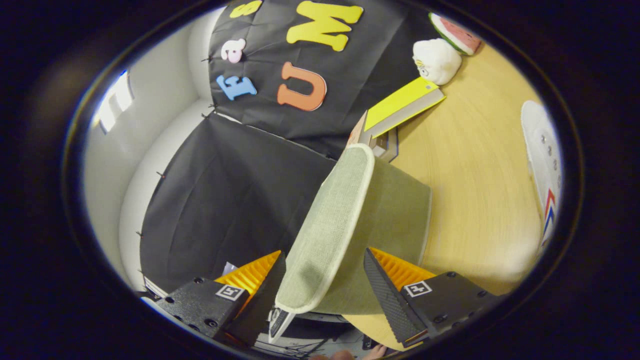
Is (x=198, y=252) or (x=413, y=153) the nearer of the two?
(x=413, y=153)

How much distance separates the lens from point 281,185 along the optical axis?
1053mm

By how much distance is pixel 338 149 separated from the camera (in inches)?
42.24

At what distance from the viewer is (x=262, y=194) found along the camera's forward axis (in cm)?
103.0

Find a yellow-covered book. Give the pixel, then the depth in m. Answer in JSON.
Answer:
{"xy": [400, 102], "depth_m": 0.374}

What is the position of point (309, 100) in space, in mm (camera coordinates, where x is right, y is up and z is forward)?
(-85, 537, 796)

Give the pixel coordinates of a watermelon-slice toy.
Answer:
[457,32]

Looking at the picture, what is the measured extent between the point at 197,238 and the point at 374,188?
50.06 inches

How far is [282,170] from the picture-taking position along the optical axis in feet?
3.51

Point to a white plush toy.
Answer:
(436, 61)

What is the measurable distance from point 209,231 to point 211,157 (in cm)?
64.2

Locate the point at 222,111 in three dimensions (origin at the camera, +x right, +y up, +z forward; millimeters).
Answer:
(-925, 753, 1096)

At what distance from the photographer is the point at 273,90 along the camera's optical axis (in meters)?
0.79

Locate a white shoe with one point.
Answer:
[542, 160]

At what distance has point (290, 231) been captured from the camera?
1.01m

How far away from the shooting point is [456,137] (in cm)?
22.4

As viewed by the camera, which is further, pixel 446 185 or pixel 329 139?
pixel 329 139

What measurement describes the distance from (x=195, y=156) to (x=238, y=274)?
138.1 cm

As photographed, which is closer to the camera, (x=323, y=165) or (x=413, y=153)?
(x=413, y=153)

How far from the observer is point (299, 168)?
1.08 metres

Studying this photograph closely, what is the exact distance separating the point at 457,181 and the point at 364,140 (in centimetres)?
33.5

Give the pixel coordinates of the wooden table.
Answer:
(475, 165)
